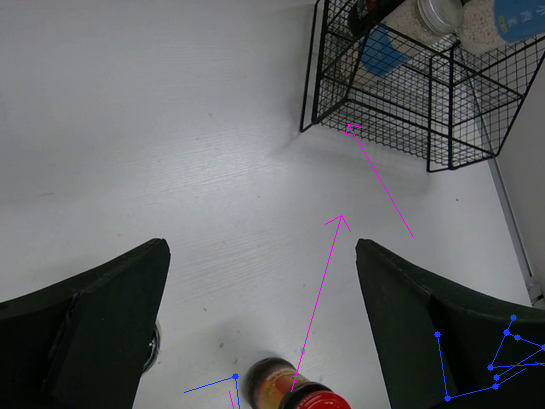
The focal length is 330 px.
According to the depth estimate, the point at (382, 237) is 50.3 centimeters from the camera.
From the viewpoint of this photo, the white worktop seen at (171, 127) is 40.6 centimeters away.
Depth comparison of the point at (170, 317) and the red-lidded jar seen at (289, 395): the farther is the point at (170, 317).
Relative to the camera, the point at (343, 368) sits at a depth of 44.7 centimeters.
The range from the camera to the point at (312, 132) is 48.3 centimeters.
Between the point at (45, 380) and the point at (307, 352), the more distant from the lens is the point at (307, 352).
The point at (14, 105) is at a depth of 34.7 centimeters.
